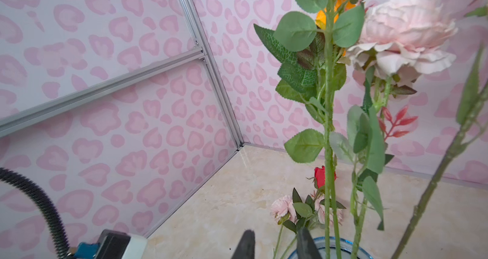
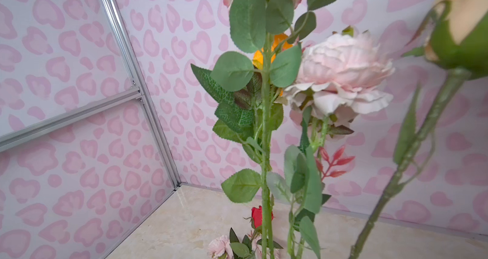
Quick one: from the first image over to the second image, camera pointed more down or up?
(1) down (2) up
2
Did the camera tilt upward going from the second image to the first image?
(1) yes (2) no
2
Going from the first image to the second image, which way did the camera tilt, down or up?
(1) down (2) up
2
